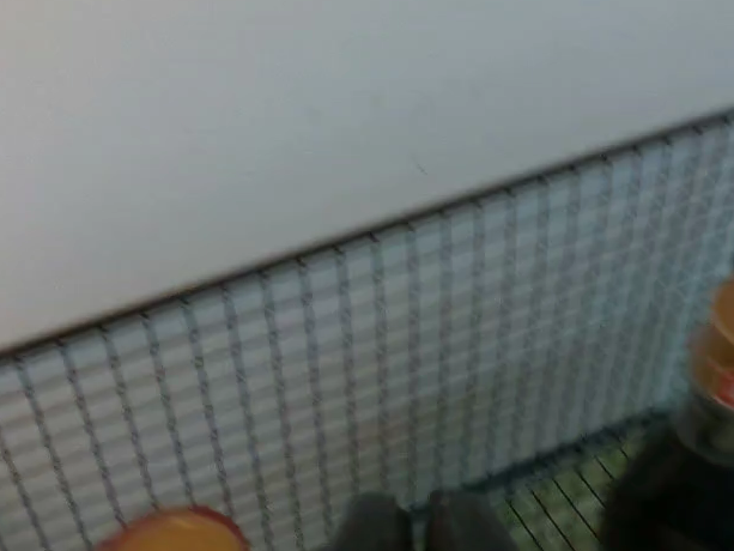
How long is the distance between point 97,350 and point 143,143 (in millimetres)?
73

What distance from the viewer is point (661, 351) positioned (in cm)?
53.4

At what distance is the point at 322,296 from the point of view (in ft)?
1.252

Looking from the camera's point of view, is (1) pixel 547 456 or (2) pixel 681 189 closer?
(2) pixel 681 189

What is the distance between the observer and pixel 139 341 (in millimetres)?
349

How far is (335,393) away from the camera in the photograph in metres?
0.425

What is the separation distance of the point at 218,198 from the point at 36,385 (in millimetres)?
81

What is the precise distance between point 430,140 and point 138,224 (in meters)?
0.102

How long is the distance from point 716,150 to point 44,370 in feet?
0.934

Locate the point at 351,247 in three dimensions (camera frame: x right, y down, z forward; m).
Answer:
(-0.005, -0.010, 0.375)

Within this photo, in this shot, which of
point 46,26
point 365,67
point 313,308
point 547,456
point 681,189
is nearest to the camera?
point 46,26

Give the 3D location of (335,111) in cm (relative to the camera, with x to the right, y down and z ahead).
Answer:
(-1.0, -5.0, 33.5)

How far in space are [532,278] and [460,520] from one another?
1.124ft

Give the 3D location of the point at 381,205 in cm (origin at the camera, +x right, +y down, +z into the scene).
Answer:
(0.5, -2.4, 37.1)

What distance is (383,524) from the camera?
0.342 feet

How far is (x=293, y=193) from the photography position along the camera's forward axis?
0.348 metres

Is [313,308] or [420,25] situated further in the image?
[313,308]

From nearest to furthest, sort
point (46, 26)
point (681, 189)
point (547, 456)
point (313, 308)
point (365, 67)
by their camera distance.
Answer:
point (46, 26)
point (365, 67)
point (313, 308)
point (681, 189)
point (547, 456)

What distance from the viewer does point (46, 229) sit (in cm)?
31.1

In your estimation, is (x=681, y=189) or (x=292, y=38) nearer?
(x=292, y=38)

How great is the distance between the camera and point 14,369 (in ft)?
1.087

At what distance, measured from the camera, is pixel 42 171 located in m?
0.300

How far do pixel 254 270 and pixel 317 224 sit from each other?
0.026m
